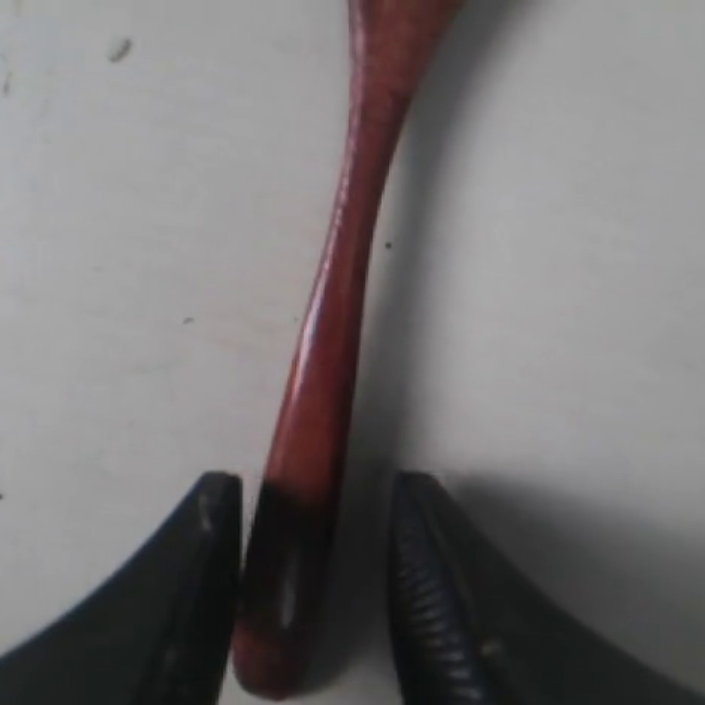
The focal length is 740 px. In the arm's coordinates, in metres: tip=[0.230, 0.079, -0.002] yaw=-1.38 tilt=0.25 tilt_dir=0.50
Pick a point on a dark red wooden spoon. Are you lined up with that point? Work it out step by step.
Dark red wooden spoon: pixel (395, 33)
Where the gripper would land: (319, 524)
Error right in the image: about 0.010 m
Error up in the image: about 0.078 m
Image right, in the arm's axes = (cos(yaw), sin(yaw)) = (cos(-1.38), sin(-1.38)) = (0.190, -0.982)
Image up, in the arm's axes = (-sin(yaw), cos(yaw)) = (0.982, 0.190)
Move = error right * image right + error up * image up = 0.010 * (0.190, -0.982) + 0.078 * (0.982, 0.190) = (0.078, 0.005) m
Target = tip + move = (0.230, 0.079) + (0.078, 0.005) = (0.308, 0.084) m
Length of the move = sqrt(0.078^2 + 0.005^2) = 0.078 m
Lined up (within 0.02 m)? 0.078 >= 0.02, so no
